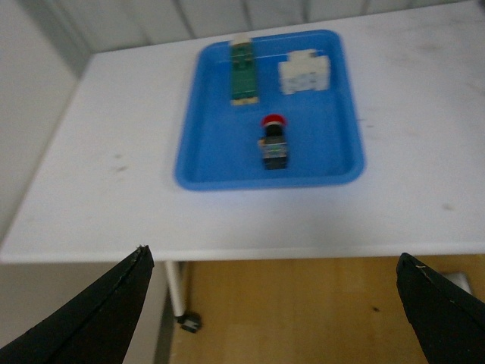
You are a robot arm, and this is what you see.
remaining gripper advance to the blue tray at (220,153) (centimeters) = 36
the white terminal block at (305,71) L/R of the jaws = right
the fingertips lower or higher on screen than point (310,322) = higher
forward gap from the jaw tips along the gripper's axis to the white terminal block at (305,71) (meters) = 0.43
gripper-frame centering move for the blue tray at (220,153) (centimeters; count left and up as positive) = (4, -12)
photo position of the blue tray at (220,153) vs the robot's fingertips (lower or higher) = higher
